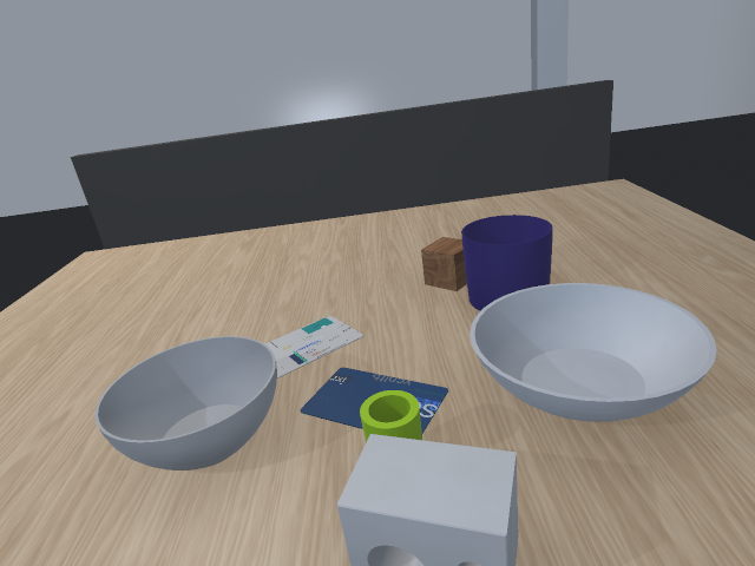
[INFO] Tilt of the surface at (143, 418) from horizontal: 54 deg
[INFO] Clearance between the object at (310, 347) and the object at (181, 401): 1.2 in
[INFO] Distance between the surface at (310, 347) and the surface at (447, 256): 5.8 in
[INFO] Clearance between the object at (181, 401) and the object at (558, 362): 4.7 in
